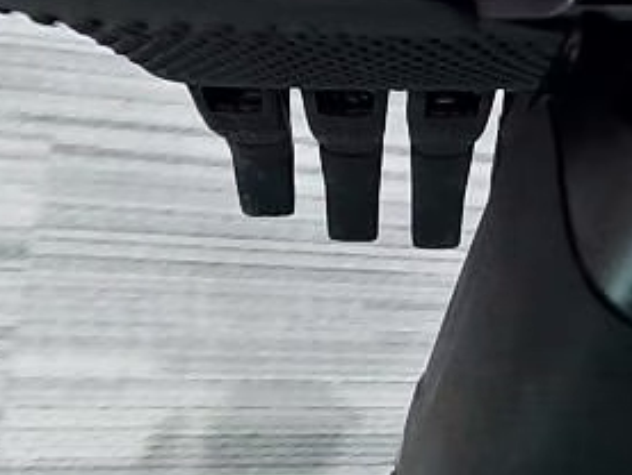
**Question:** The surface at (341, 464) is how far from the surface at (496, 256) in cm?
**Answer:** 54.5

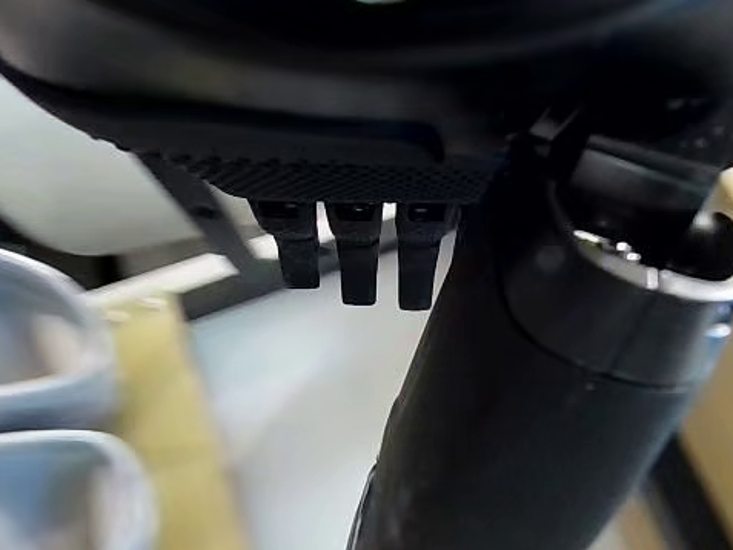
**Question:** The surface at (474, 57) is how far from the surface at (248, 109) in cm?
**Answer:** 2.7

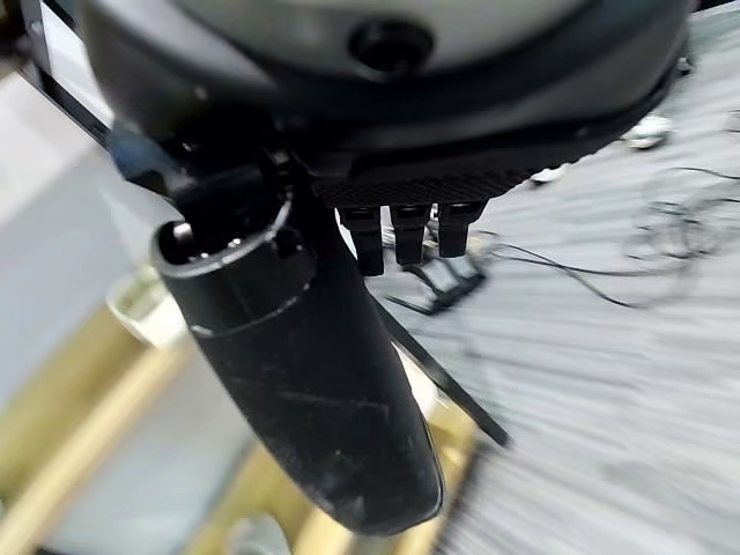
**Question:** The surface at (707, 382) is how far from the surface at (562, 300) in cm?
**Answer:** 35.7

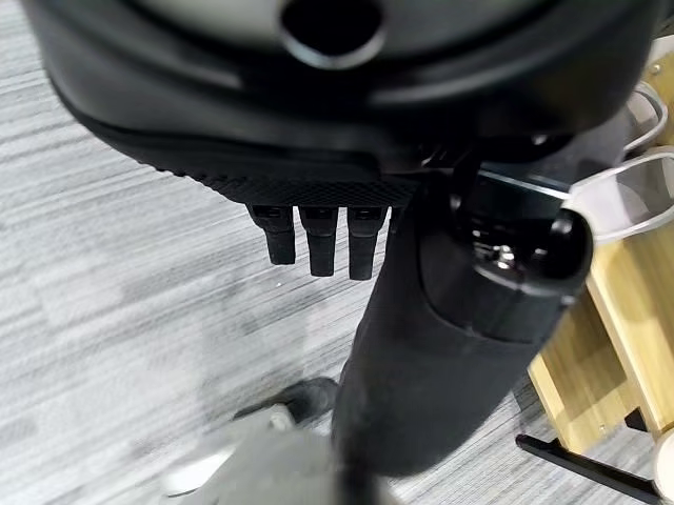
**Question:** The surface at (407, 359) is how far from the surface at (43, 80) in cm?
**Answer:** 75.1

